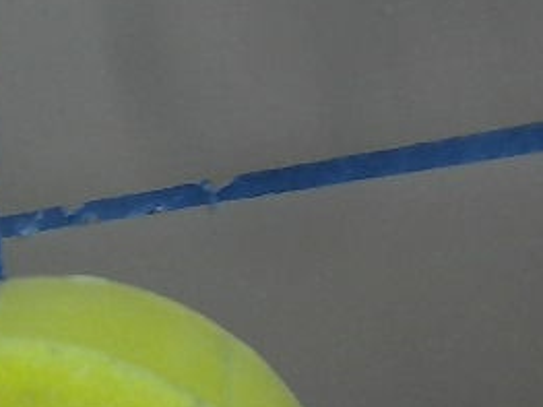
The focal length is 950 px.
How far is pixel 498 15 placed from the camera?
1.070ft

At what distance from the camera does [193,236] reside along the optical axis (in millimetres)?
397

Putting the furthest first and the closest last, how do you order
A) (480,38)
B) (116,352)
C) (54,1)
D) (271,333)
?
1. (54,1)
2. (271,333)
3. (480,38)
4. (116,352)

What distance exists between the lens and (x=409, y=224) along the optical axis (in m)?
0.35

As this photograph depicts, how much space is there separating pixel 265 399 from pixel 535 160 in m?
0.23

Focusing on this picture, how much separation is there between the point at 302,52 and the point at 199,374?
0.861 feet

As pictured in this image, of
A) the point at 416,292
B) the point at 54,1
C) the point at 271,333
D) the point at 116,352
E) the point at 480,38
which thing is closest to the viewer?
the point at 116,352

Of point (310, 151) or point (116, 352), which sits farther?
point (310, 151)

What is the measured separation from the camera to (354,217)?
360 mm

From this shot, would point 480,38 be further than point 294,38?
No

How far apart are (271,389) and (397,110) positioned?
0.23m

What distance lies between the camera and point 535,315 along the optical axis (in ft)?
1.09

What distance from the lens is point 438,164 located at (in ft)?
1.12

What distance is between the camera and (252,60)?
0.37m

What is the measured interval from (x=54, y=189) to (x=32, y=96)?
0.04 m

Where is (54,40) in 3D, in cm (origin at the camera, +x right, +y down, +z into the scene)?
(-9.8, -7.3, 42.2)

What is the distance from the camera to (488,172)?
0.33 m

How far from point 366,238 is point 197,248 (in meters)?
0.08

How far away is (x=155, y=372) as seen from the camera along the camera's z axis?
0.11 metres

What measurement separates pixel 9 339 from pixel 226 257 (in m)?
0.28

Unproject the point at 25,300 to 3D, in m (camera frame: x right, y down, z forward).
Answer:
(-0.031, 0.012, 0.122)

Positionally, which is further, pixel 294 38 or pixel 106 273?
pixel 106 273

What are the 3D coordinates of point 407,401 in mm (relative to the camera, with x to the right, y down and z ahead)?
(49, 72, 358)
